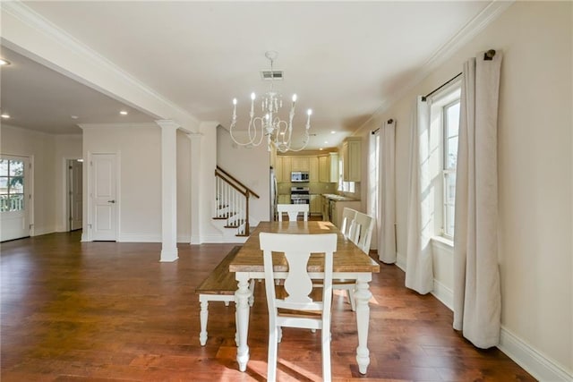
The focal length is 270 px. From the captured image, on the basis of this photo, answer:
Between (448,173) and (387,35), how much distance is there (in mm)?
1604

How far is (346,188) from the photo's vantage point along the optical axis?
325 inches

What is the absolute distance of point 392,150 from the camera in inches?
162

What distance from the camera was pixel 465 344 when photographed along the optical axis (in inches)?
82.8

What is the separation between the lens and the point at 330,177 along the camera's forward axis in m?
9.88

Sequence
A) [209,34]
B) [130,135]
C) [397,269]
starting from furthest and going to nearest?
[130,135] → [397,269] → [209,34]

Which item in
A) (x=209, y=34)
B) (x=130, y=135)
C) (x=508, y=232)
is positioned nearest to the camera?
(x=508, y=232)

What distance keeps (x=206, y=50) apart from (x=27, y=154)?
21.9 feet

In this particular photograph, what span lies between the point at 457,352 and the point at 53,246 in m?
7.09

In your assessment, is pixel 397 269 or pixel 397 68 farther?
pixel 397 269

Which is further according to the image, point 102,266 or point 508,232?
point 102,266

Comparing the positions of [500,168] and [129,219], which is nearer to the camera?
[500,168]

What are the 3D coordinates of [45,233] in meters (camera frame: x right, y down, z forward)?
(-6.20, 1.08, 6.87)

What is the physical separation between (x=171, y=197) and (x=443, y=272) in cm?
410

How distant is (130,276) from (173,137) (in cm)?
228

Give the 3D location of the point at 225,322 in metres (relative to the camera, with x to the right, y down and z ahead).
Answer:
(-0.57, 1.22, 2.48)

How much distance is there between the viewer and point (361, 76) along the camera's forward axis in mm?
3236

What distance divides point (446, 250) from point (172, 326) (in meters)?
2.80

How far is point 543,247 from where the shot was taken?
166 cm

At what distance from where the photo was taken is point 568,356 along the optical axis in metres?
1.53

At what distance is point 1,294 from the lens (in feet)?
10.2

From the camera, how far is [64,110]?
4793 millimetres

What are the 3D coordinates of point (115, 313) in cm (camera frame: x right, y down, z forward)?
(-171, 122, 266)
